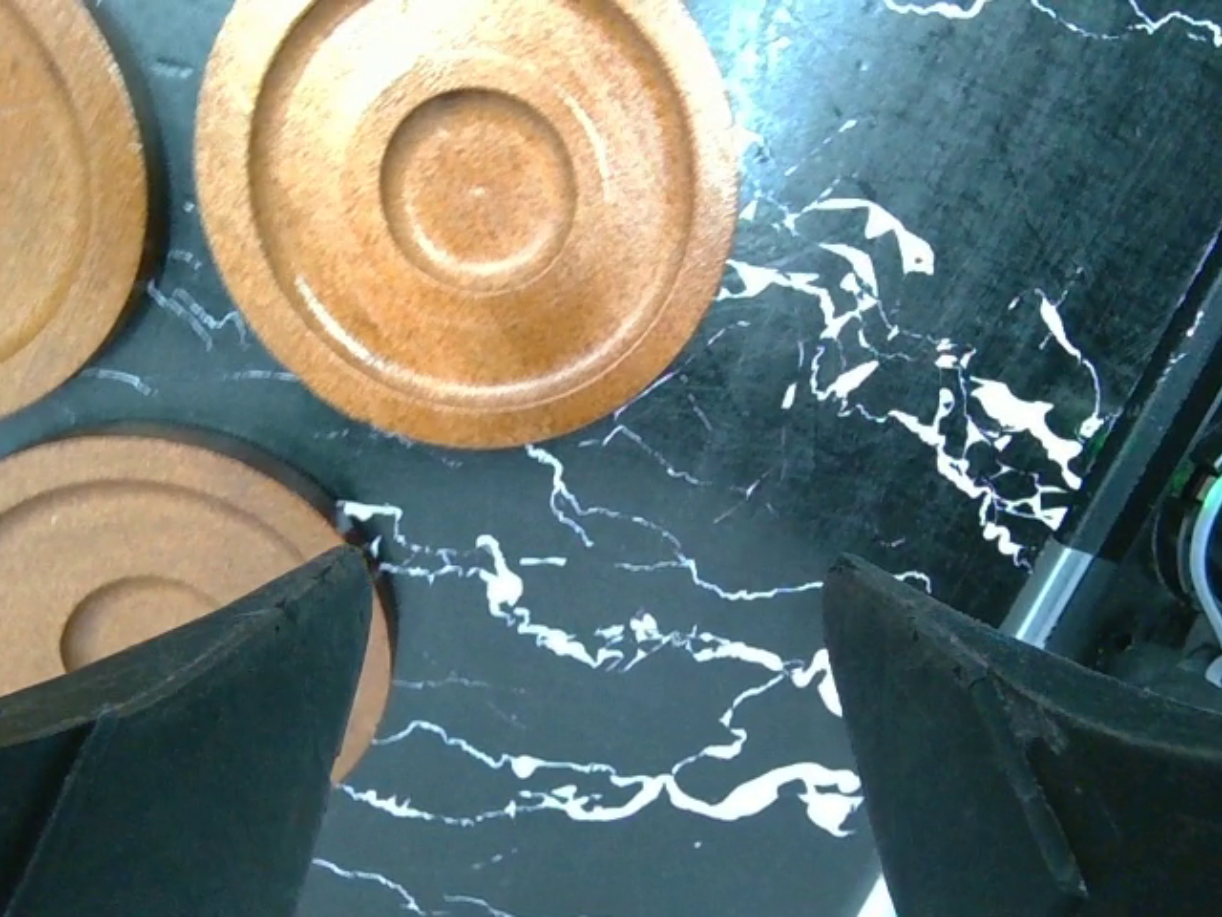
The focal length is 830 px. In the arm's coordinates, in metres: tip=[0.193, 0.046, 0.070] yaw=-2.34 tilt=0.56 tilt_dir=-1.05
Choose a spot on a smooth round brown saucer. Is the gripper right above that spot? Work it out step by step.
Smooth round brown saucer: pixel (468, 151)
Spot straight below the gripper: (557, 462)
Gap right in the picture ~ -0.018 m
Gap up in the picture ~ 0.072 m
Picture right, in the arm's axes = (cos(yaw), sin(yaw)) = (cos(-2.34), sin(-2.34)) = (-0.696, -0.718)
Picture up, in the arm's axes = (-sin(yaw), cos(yaw)) = (0.718, -0.696)
Move = gap right * picture right + gap up * picture up = -0.018 * (-0.696, -0.718) + 0.072 * (0.718, -0.696) = (0.064, -0.037) m
Target = tip + move = (0.193, 0.046) + (0.064, -0.037) = (0.257, 0.009) m
Length of the move = sqrt(0.064**2 + (-0.037)**2) = 0.074 m
Lined up (within 0.02 m)? 0.074 >= 0.02, so no
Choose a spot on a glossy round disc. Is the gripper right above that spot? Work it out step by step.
Glossy round disc: pixel (113, 533)
Spot straight below the gripper: (557, 462)
Gap right in the picture ~ -0.100 m
Gap up in the picture ~ -0.008 m
Picture right, in the arm's axes = (cos(yaw), sin(yaw)) = (cos(-2.34), sin(-2.34)) = (-0.696, -0.718)
Picture up, in the arm's axes = (-sin(yaw), cos(yaw)) = (0.718, -0.696)
Move = gap right * picture right + gap up * picture up = -0.100 * (-0.696, -0.718) + (-0.008) * (0.718, -0.696) = (0.064, 0.077) m
Target = tip + move = (0.193, 0.046) + (0.064, 0.077) = (0.257, 0.123) m
Length of the move = sqrt(0.064**2 + 0.077**2) = 0.100 m
Lined up (within 0.02 m)? 0.100 >= 0.02, so no
